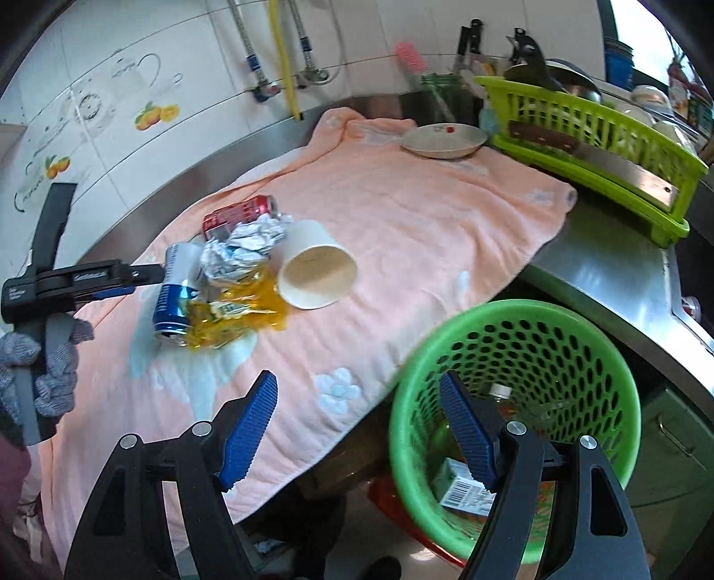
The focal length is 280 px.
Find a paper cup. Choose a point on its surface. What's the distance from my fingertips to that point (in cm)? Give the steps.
Where the fingertips would meet: at (358, 379), depth ≈ 12.9 cm
Paper cup: at (316, 272), depth ≈ 27.5 cm
Ahead = object depth − fingertip depth = 27.5 − 12.9 = 14.6 cm
Right of the fingertips ≈ -4.2 cm
Down from the fingertips ≈ -6.8 cm
Straight-line distance = √(ahead² + right² + down²) = √(14.6² + (-4.2)² + (-6.8)²) = 16.6 cm
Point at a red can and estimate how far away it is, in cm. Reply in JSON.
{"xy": [219, 222], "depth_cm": 33.5}
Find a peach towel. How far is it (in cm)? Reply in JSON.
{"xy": [437, 236], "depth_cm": 30.2}
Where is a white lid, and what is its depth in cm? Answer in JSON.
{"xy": [502, 391], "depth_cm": 31.9}
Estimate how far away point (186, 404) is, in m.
0.225
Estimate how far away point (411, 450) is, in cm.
20.9
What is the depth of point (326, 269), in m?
0.269
